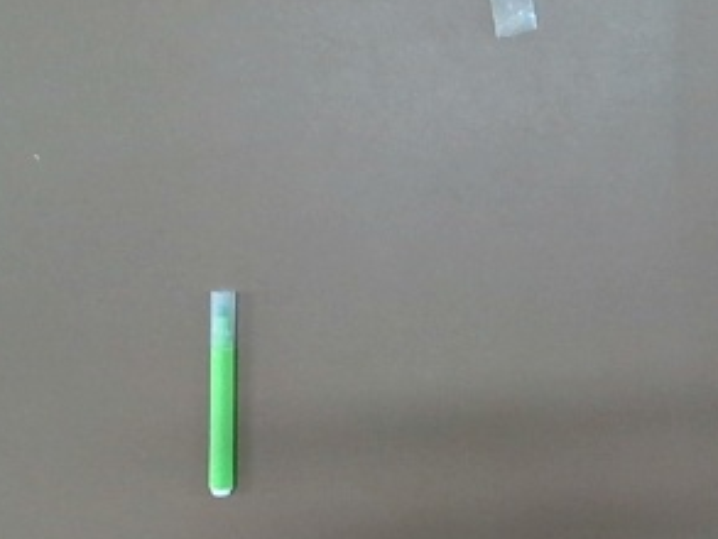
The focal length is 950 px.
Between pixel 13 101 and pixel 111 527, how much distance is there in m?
0.275

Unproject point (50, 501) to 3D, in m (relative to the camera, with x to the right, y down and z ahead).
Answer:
(-0.203, 0.154, 0.634)

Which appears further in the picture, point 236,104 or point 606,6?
point 236,104

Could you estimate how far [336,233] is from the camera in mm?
587

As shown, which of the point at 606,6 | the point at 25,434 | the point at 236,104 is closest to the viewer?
the point at 606,6

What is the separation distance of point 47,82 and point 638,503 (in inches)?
17.46

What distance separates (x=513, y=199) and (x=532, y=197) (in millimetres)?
12

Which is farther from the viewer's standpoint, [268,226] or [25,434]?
[25,434]

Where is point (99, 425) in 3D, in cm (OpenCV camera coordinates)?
(-16.7, 10.2, 62.2)

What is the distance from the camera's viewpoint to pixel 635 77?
1.802ft

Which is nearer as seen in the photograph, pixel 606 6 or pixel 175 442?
pixel 606 6

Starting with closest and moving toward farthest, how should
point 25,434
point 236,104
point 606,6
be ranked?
point 606,6 < point 236,104 < point 25,434

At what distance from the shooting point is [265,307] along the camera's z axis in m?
0.598

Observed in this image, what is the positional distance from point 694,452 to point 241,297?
0.297 meters

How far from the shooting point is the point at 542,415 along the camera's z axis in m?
0.576

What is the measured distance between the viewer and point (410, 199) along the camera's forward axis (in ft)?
1.895

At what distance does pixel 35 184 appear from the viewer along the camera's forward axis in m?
0.612

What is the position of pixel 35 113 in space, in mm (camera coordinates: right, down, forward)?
(-194, -92, 607)

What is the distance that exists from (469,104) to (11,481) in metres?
0.384

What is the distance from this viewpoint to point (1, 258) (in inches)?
24.46

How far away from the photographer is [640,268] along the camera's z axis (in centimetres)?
55.9

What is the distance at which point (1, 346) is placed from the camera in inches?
24.71

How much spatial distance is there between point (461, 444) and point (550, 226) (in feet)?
0.477
